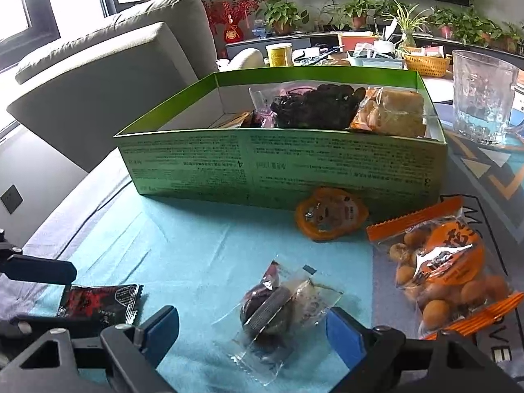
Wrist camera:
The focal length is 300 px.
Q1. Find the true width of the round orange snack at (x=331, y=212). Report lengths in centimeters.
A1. approx. 4.4 centimeters

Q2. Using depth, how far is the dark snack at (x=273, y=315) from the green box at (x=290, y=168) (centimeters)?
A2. approx. 10.6 centimeters

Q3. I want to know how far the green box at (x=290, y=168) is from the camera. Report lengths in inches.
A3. approx. 8.2 inches

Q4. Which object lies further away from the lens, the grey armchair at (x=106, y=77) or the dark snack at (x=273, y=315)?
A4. the grey armchair

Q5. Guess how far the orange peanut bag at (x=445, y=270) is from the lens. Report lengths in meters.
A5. approx. 0.135 meters

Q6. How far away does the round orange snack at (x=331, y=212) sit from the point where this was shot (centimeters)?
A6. approx. 20.2 centimeters

